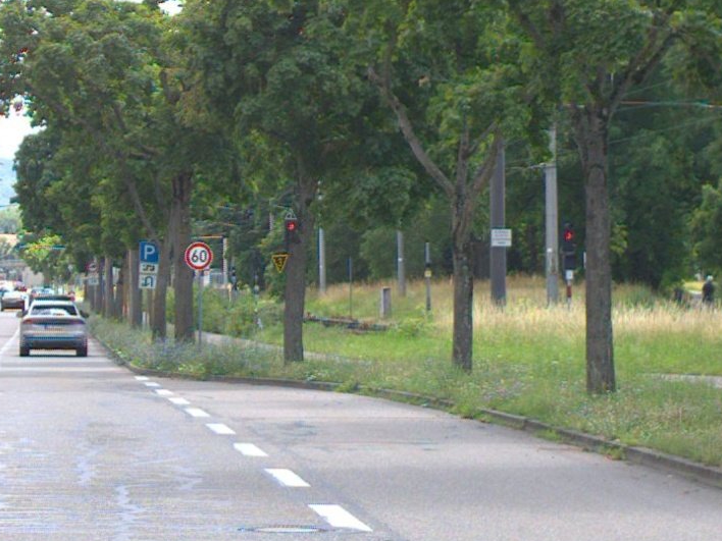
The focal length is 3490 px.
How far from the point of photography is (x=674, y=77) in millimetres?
45977

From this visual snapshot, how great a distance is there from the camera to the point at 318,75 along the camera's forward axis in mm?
65826

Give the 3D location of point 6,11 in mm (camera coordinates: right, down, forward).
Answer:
(-8060, -5871, 79493)

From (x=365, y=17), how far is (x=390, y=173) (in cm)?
912

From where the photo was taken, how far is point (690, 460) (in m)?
33.8

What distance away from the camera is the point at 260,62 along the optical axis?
66400mm

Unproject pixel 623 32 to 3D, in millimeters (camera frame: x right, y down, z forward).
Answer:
(3122, -2814, 41995)

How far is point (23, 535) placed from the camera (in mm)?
23329

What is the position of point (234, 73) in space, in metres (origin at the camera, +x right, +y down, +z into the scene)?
(-2.43, -3.74, 66.88)

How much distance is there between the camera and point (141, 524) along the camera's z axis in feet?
80.3

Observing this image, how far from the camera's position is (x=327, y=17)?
221ft

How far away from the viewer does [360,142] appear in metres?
69.0

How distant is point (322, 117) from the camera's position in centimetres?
6893
